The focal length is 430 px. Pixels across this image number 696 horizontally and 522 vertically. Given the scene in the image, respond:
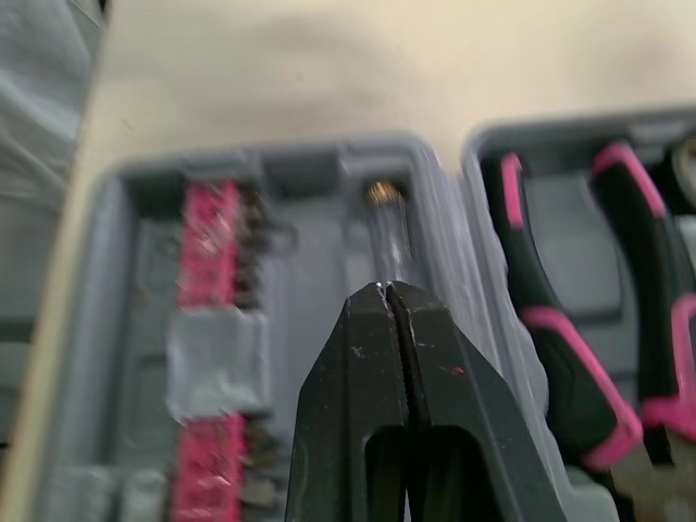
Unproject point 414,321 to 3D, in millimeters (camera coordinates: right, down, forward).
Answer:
(11, 10, 72)

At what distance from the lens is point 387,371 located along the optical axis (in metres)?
0.06

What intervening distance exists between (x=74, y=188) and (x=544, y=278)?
0.18 m

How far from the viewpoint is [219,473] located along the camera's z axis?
11.4 cm

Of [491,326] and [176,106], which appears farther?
[176,106]

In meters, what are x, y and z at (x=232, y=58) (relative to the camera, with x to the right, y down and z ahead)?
(-0.055, -0.096, 0.201)

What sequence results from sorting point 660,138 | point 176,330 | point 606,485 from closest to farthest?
point 606,485 → point 176,330 → point 660,138

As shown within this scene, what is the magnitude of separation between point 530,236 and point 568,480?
7.1cm

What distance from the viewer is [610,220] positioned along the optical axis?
0.15m

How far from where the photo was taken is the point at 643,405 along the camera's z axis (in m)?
0.12

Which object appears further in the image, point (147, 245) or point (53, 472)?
point (147, 245)

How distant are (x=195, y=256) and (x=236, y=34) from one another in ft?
0.42

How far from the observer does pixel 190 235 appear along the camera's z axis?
0.14 m

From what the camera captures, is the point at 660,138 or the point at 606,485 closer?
the point at 606,485

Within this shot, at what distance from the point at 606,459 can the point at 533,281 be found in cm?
5.1

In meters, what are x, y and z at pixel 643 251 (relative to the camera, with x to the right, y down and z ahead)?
(0.095, -0.003, 0.135)

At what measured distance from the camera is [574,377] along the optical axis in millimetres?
117

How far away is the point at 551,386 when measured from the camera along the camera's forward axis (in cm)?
11.8

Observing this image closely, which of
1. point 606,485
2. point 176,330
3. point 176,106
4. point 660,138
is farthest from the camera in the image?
point 176,106

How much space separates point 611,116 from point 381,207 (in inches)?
3.46

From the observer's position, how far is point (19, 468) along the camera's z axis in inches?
5.15

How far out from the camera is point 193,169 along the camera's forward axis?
15.0cm
